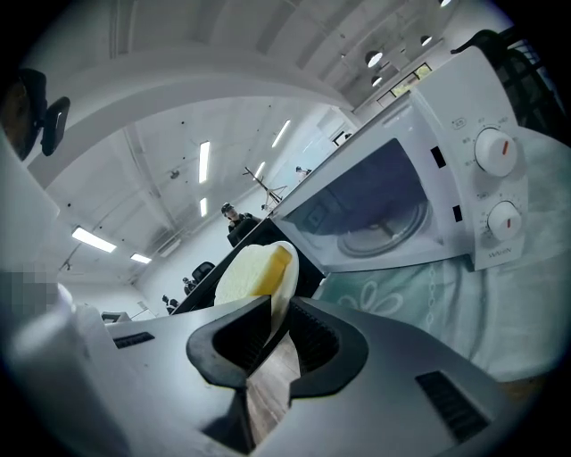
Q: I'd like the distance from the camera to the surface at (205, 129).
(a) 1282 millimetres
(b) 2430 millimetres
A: b
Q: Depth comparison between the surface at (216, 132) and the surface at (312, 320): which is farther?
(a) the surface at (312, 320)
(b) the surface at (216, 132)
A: b
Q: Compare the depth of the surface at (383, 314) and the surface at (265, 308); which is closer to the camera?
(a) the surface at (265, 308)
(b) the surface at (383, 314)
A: a
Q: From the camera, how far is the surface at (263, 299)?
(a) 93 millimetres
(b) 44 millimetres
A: a
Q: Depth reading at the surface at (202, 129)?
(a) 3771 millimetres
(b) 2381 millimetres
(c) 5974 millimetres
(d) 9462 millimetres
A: b
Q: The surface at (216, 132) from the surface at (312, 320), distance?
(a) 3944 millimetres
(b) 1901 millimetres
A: a
